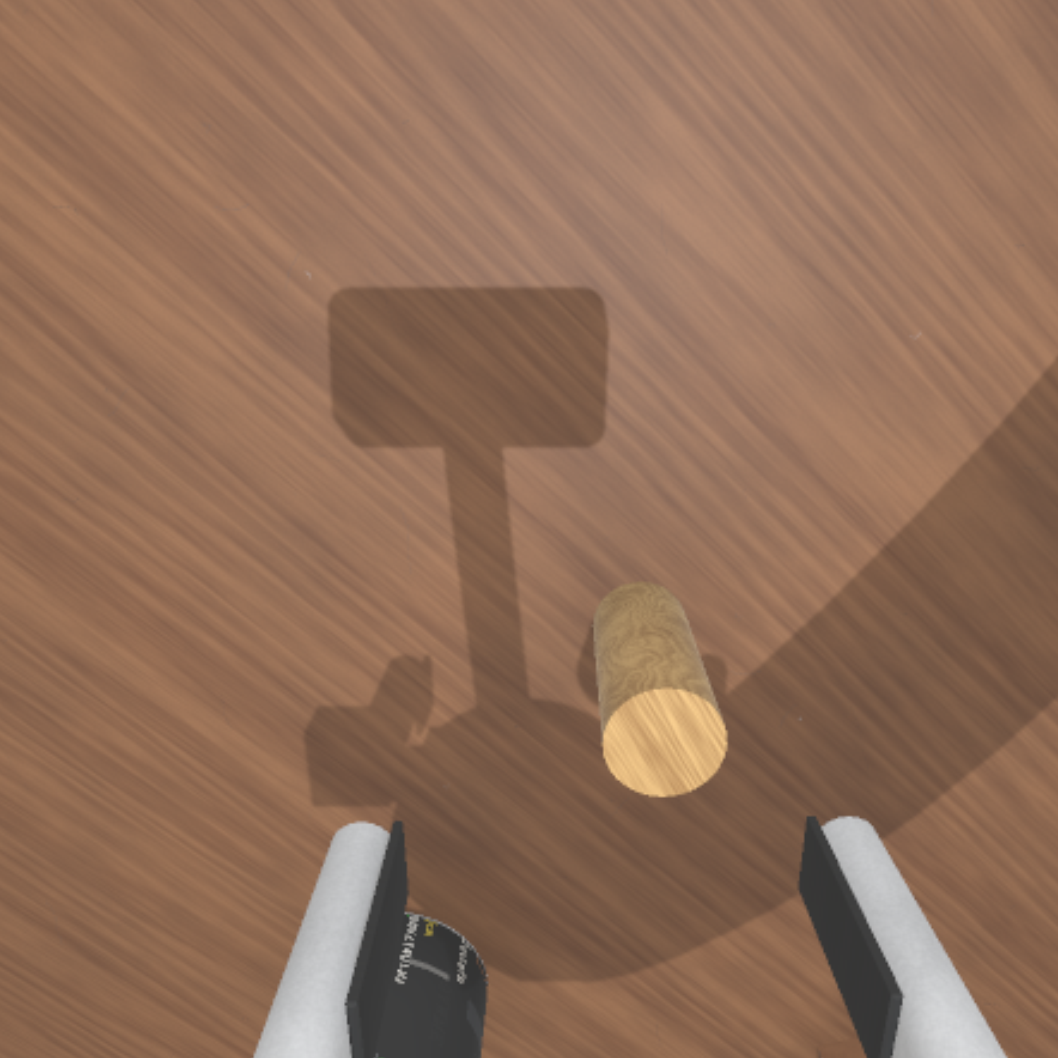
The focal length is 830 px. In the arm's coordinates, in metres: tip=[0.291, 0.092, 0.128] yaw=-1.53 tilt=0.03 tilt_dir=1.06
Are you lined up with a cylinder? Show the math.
Cylinder: at (654, 695)
Spot straight below the gripper: (586, 599)
Gap right in the picture ~ 0.015 m
Gap up in the picture ~ 0.005 m (measured in the arm's xy plane; from this camera angle, the point appears below the landing spot)
Picture right, in the arm's axes = (cos(yaw), sin(yaw)) = (cos(-1.53), sin(-1.53)) = (0.041, -0.999)
Picture up, in the arm's axes = (-sin(yaw), cos(yaw)) = (0.999, 0.041)
Move = gap right * picture right + gap up * picture up = 0.015 * (0.041, -0.999) + 0.005 * (0.999, 0.041) = (0.006, -0.015) m
New position = tip + move = (0.291, 0.092) + (0.006, -0.015) = (0.297, 0.077) m
Length of the move = sqrt(0.006**2 + (-0.015)**2) = 0.016 m
Lined up (within 0.02 m)? 0.016 < 0.02, so yes
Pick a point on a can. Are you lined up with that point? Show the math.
Can: at (424, 1042)
Spot straight below the gripper: (586, 599)
Gap right in the picture ~ -0.056 m
Gap up in the picture ~ -0.141 m
Picture right, in the arm's axes = (cos(yaw), sin(yaw)) = (cos(-1.53), sin(-1.53)) = (0.041, -0.999)
Picture up, in the arm's axes = (-sin(yaw), cos(yaw)) = (0.999, 0.041)
Move = gap right * picture right + gap up * picture up = -0.056 * (0.041, -0.999) + (-0.141) * (0.999, 0.041) = (-0.143, 0.050) m
New position = tip + move = (0.291, 0.092) + (-0.143, 0.050) = (0.148, 0.142) m
Length of the move = sqrt((-0.143)**2 + 0.050**2) = 0.151 m
Lined up (within 0.02 m)? 0.151 >= 0.02, so no
